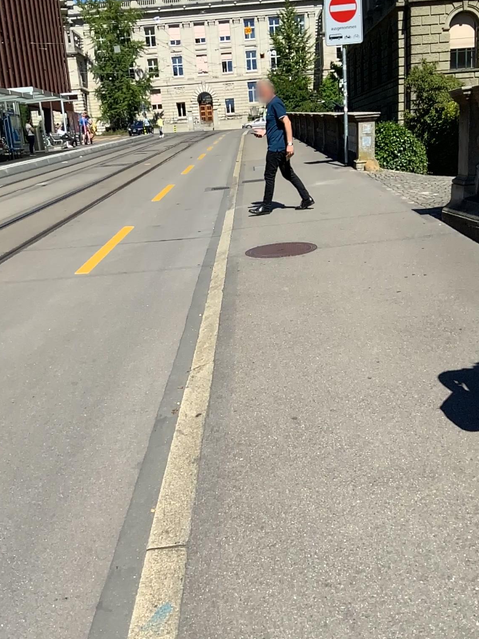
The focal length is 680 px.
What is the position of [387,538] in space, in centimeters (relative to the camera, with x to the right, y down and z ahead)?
(49, 72, 219)

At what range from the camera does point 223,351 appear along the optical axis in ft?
13.3

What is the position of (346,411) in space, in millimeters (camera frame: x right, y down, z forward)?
(499, 432, 3134)

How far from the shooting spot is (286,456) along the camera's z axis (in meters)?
2.79

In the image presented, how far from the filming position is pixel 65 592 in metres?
2.24

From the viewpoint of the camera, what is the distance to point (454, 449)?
8.85 ft

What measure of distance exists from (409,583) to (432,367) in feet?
5.74

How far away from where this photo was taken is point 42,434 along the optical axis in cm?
346

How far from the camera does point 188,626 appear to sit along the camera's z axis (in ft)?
6.31

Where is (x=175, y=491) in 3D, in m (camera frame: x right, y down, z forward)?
(-0.25, 0.68, 2.64)

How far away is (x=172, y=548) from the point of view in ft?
7.56

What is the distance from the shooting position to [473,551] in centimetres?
209

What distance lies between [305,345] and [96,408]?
1.26 m

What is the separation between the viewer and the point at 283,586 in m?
2.03

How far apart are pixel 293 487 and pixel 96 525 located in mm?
775

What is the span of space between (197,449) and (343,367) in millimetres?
1075
